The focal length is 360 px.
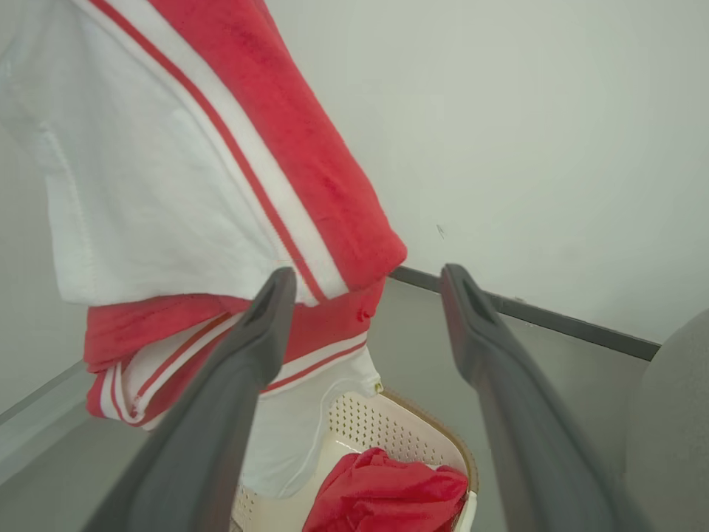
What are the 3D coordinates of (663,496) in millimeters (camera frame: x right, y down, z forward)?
(261, 195, 301)

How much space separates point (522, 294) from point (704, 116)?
1.422 feet

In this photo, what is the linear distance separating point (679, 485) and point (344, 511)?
1.105ft

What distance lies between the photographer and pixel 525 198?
28.05 inches

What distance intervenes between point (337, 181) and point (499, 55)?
63.2 centimetres

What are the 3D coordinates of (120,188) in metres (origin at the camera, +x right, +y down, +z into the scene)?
(-0.098, -0.033, 0.150)

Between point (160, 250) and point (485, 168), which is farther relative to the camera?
point (485, 168)

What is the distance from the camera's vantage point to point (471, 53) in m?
0.640

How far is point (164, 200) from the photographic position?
5.84 inches

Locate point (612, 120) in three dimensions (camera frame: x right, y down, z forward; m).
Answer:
(0.411, -0.231, 0.579)

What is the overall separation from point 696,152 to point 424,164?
445mm

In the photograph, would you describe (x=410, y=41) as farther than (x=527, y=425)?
Yes

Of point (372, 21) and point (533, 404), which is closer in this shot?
point (533, 404)

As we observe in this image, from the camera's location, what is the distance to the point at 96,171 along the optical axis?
0.150 metres

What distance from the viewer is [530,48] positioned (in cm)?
59.0

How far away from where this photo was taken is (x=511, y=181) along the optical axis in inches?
27.98

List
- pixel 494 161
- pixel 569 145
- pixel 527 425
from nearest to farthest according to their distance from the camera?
pixel 527 425, pixel 569 145, pixel 494 161

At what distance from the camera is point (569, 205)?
2.218 ft

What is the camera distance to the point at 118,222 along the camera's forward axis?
15.8cm

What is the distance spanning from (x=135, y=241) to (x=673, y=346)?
0.541 metres

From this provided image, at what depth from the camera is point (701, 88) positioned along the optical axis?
0.501 m

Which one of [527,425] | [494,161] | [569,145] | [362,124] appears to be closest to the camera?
[527,425]

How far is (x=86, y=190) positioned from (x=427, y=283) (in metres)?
0.845
